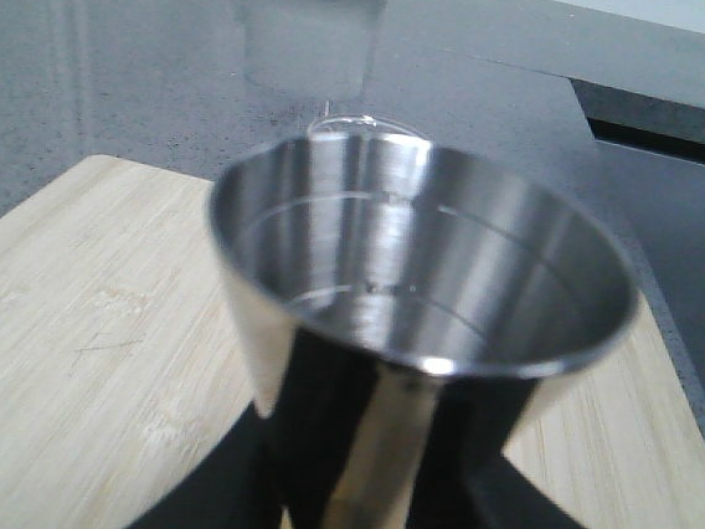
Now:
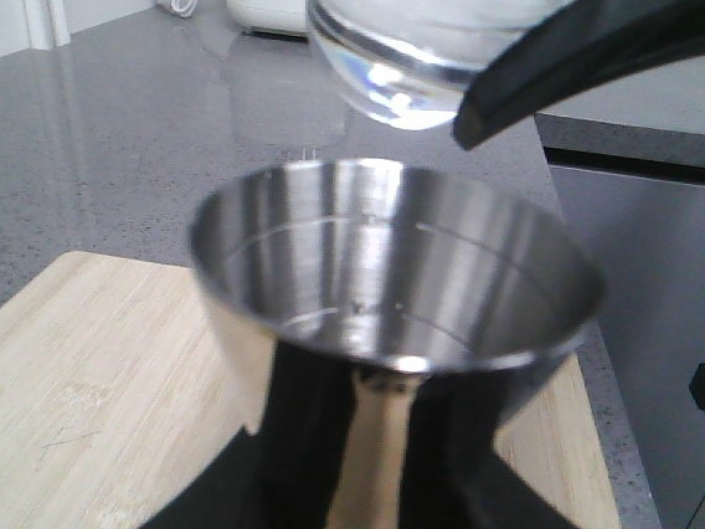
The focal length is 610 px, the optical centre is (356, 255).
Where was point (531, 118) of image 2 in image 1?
[569, 83]
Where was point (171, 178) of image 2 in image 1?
[198, 99]
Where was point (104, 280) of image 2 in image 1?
[137, 186]
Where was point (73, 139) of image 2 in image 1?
[91, 50]
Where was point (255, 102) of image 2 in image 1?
[282, 36]
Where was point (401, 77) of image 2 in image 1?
out of view
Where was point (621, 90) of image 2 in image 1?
[655, 66]
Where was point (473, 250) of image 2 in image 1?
moved
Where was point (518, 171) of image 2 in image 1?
[560, 132]
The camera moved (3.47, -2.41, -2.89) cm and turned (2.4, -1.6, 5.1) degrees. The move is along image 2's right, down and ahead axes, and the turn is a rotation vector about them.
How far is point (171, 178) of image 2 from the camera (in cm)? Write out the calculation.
Same point in image 1: (198, 99)
Lens distortion: small
Corrected for the turn = (198, 99) rotated by (-2.4, 1.6, -5.1) degrees = (206, 141)
Disparity in y = 141 - 178 = -37 px
Pixels from centre = 141 - 255 = -114 px
Depth = (focal length * move down - pixels from centre * move ahead) / disparity = (610 * (-2.41) - (-114) * (-2.89)) / (-37) = (-1470.1 - 329.46) / (-37) = -1799.56 / (-37) = 48.6 cm
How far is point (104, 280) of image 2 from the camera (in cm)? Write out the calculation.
Same point in image 1: (137, 186)
Lens distortion: small
Corrected for the turn = (137, 186) rotated by (-2.4, 1.6, -5.1) degrees = (153, 231)
Disparity in x = 153 - 104 = 49 px
Pixels from centre = 153 - 356 = -203 px
Depth = (focal length * move right - pixels from centre * move ahead) / disparity = (610 * 3.47 - (-203) * (-2.89)) / 49 = (2116.7 - 586.67) / 49 = 1530.03 / 49 = 31.2 cm
